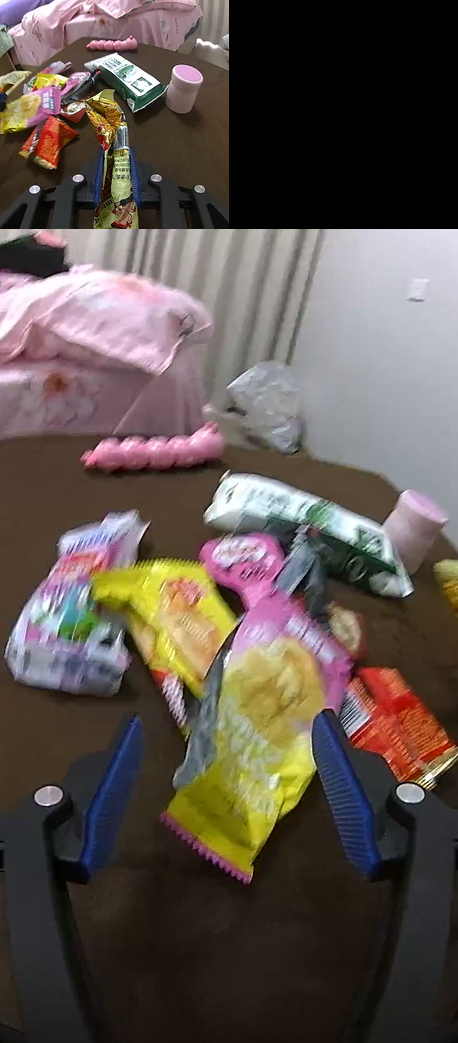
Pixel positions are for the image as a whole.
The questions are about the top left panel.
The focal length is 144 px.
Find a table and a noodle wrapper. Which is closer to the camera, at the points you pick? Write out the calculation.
Table: pixel (197, 145), depth ≈ 18.5 cm
Noodle wrapper: pixel (116, 182), depth ≈ 9.7 cm
Depths: 9.7 < 18.5
Closer: noodle wrapper
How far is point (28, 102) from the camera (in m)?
0.207
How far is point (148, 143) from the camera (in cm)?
19.5
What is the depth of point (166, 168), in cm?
17.0
